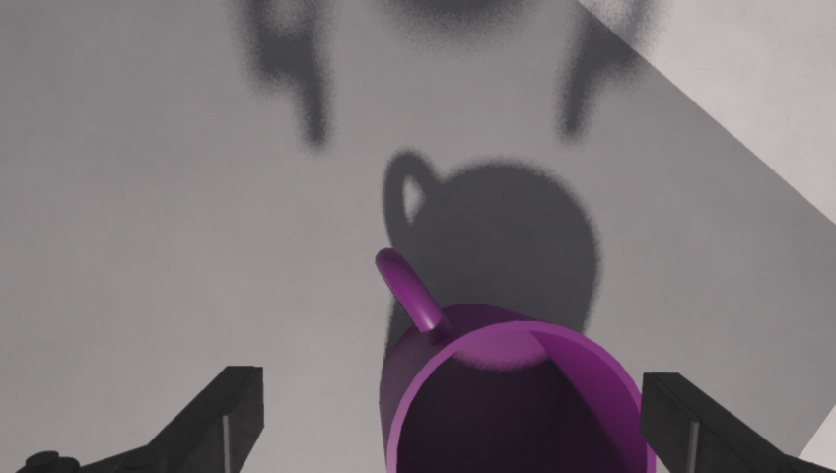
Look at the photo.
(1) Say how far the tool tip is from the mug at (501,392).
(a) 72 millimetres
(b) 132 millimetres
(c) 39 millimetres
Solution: b
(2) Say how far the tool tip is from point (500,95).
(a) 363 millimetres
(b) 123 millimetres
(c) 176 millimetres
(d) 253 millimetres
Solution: c
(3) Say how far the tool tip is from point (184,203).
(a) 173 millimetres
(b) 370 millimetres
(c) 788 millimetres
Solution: a
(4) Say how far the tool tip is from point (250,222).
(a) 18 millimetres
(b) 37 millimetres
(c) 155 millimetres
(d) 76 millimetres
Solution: c
